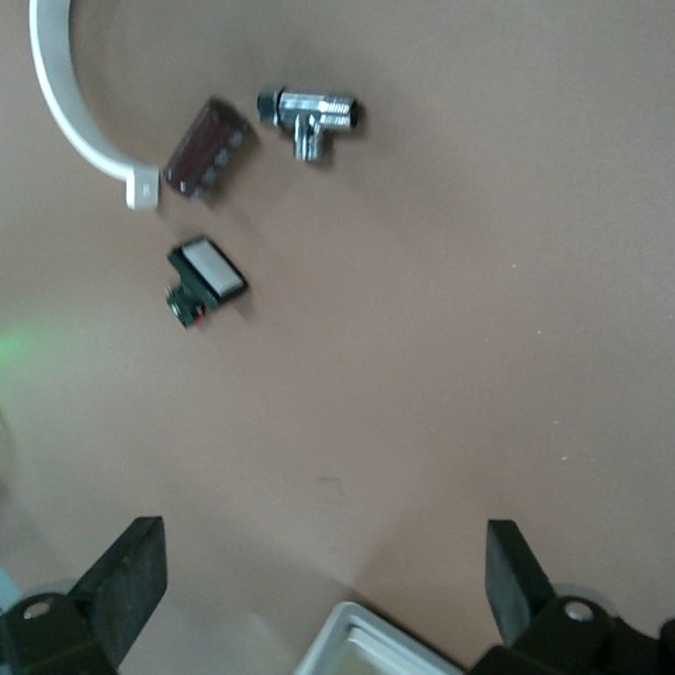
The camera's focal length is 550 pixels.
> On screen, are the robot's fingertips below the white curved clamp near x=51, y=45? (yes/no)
Yes.
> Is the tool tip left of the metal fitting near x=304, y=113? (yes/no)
No.
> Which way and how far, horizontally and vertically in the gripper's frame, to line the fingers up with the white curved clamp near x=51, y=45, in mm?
Go 201 mm to the left and 247 mm up.
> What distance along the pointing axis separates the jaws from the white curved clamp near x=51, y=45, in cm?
The white curved clamp near x=51, y=45 is 22.6 cm ahead.
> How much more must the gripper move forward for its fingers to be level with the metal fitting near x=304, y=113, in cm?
16.4 cm.
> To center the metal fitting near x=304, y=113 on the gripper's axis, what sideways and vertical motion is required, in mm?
To center the metal fitting near x=304, y=113 on the tool axis, the gripper moves 22 mm to the left and 181 mm up.
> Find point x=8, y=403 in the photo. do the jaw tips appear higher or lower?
The jaw tips are lower in the photo.
